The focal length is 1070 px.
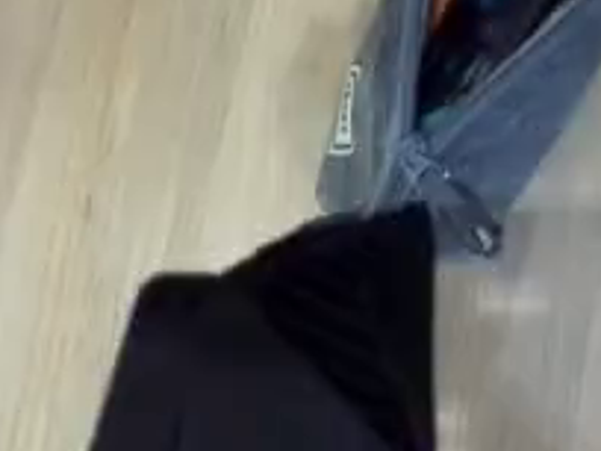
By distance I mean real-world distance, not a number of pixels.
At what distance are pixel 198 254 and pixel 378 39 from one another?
141 mm

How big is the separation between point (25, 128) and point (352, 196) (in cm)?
18.0

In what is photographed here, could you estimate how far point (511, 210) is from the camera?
0.47 meters

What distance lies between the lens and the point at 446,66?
0.45 meters

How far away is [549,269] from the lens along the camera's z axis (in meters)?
0.47

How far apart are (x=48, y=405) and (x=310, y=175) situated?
0.16m

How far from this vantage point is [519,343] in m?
0.47

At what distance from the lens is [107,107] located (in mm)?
518

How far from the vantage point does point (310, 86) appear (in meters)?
0.50

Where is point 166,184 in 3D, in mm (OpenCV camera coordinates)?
(-61, -20, 509)

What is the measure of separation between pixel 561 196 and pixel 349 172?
0.335ft

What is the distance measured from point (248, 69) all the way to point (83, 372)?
0.16 metres

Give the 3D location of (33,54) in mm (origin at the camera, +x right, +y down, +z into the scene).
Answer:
(-126, -82, 527)

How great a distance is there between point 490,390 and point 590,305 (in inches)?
2.28

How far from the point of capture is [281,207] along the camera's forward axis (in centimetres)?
49.6

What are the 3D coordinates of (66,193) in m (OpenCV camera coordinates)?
(-0.108, -0.016, 0.519)

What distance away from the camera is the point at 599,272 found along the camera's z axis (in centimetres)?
46.4

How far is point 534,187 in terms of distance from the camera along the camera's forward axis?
0.47 metres
